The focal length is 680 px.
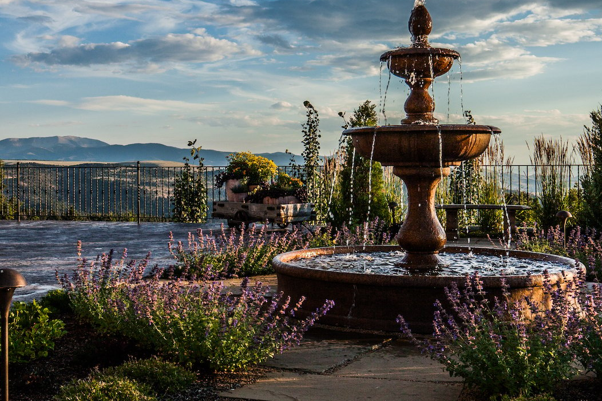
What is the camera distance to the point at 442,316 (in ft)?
17.3

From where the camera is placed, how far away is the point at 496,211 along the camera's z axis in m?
12.5

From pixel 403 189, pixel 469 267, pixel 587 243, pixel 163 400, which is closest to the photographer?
pixel 163 400

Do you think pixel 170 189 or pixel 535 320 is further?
pixel 170 189

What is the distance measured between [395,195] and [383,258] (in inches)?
212

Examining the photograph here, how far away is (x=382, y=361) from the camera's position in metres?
4.67

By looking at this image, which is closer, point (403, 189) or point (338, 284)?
point (338, 284)

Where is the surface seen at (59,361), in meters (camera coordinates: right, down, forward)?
(-1.53, 1.02, 4.29)

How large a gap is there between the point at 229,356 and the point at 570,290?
6.64 feet

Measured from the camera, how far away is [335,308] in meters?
5.60

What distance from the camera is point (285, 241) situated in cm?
899

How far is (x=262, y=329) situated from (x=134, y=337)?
94cm

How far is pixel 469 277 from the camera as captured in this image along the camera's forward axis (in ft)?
15.2

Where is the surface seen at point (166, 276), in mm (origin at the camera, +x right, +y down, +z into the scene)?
(-1512, 845, 7641)

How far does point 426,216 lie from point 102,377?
349 centimetres

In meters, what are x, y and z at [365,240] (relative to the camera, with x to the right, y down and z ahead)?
(0.72, 0.45, 7.95)

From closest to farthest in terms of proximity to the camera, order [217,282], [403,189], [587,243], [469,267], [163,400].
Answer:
[163,400] < [217,282] < [469,267] < [587,243] < [403,189]

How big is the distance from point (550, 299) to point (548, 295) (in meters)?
0.08

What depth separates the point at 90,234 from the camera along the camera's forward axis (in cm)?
1284

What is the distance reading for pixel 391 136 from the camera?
5800mm

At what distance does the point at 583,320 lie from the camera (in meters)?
4.09

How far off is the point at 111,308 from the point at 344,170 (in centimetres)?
665

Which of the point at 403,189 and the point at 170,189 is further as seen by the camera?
the point at 170,189
